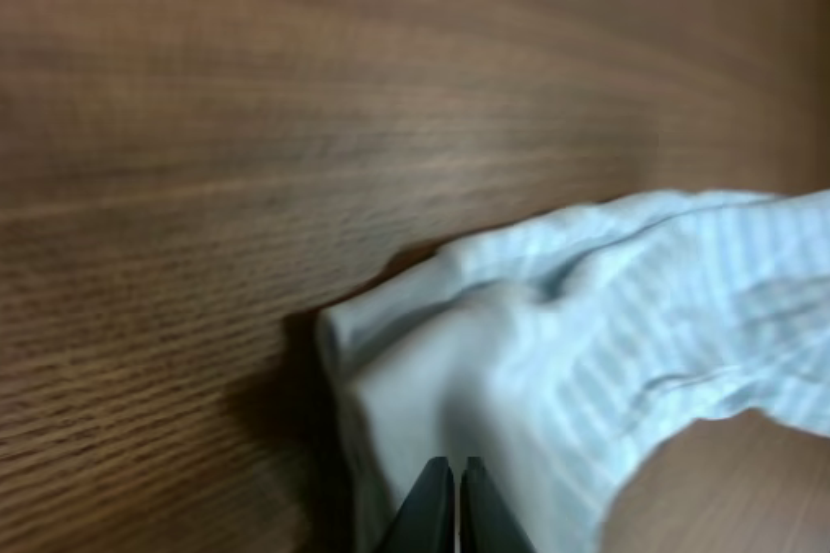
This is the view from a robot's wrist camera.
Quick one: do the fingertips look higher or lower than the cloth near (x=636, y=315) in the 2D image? Lower
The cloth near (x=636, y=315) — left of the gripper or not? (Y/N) N
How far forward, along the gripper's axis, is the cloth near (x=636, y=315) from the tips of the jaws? About 9 cm
